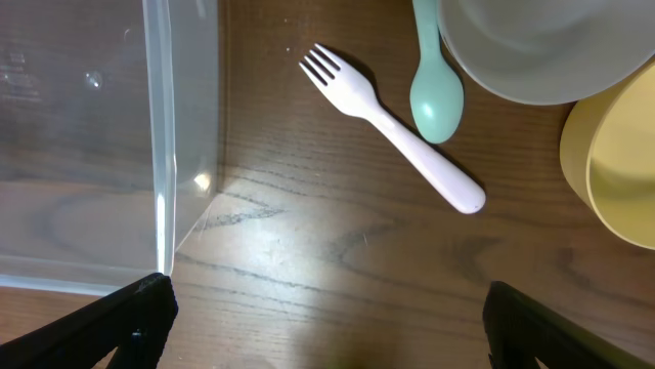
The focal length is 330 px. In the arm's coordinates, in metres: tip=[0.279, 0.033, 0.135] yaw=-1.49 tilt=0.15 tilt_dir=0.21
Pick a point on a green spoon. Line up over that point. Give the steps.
Green spoon: at (437, 92)
Going straight down, the gripper lands at: (329, 174)
Offset right in the image ~ 0.067 m
Offset up in the image ~ 0.058 m
Image right, in the arm's axes = (cos(yaw), sin(yaw)) = (cos(-1.49), sin(-1.49)) = (0.081, -0.997)
Image up, in the arm's axes = (-sin(yaw), cos(yaw)) = (0.997, 0.081)
Move = offset right * image right + offset up * image up = 0.067 * (0.081, -0.997) + 0.058 * (0.997, 0.081) = (0.063, -0.062) m
Target = tip + move = (0.279, 0.033) + (0.063, -0.062) = (0.342, -0.029) m
Length of the move = sqrt(0.063**2 + (-0.062)**2) = 0.088 m
Already lined up (within 0.02 m)? 0.088 >= 0.02, so no
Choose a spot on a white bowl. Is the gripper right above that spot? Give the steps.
White bowl: at (551, 75)
Going straight down, the gripper lands at: (329, 174)
Offset right in the image ~ 0.124 m
Offset up in the image ~ 0.068 m
Image right, in the arm's axes = (cos(yaw), sin(yaw)) = (cos(-1.49), sin(-1.49)) = (0.081, -0.997)
Image up, in the arm's axes = (-sin(yaw), cos(yaw)) = (0.997, 0.081)
Move = offset right * image right + offset up * image up = 0.124 * (0.081, -0.997) + 0.068 * (0.997, 0.081) = (0.078, -0.118) m
Target = tip + move = (0.279, 0.033) + (0.078, -0.118) = (0.357, -0.085) m
Length of the move = sqrt(0.078**2 + (-0.118)**2) = 0.141 m
Lined up (within 0.02 m)? 0.141 >= 0.02, so no
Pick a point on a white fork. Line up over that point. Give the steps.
White fork: at (346, 88)
Going straight down, the gripper lands at: (329, 174)
Offset right in the image ~ 0.010 m
Offset up in the image ~ 0.059 m
Image right, in the arm's axes = (cos(yaw), sin(yaw)) = (cos(-1.49), sin(-1.49)) = (0.081, -0.997)
Image up, in the arm's axes = (-sin(yaw), cos(yaw)) = (0.997, 0.081)
Move = offset right * image right + offset up * image up = 0.010 * (0.081, -0.997) + 0.059 * (0.997, 0.081) = (0.060, -0.005) m
Target = tip + move = (0.279, 0.033) + (0.060, -0.005) = (0.339, 0.028) m
Length of the move = sqrt(0.060**2 + (-0.005)**2) = 0.060 m
Already lined up (within 0.02 m)? 0.060 >= 0.02, so no
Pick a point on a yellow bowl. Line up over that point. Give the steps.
Yellow bowl: at (626, 154)
Going straight down, the gripper lands at: (329, 174)
Offset right in the image ~ 0.197 m
Offset up in the image ~ 0.019 m
Image right, in the arm's axes = (cos(yaw), sin(yaw)) = (cos(-1.49), sin(-1.49)) = (0.081, -0.997)
Image up, in the arm's axes = (-sin(yaw), cos(yaw)) = (0.997, 0.081)
Move = offset right * image right + offset up * image up = 0.197 * (0.081, -0.997) + 0.019 * (0.997, 0.081) = (0.035, -0.195) m
Target = tip + move = (0.279, 0.033) + (0.035, -0.195) = (0.314, -0.162) m
Length of the move = sqrt(0.035**2 + (-0.195)**2) = 0.198 m
Already lined up (within 0.02 m)? 0.198 >= 0.02, so no
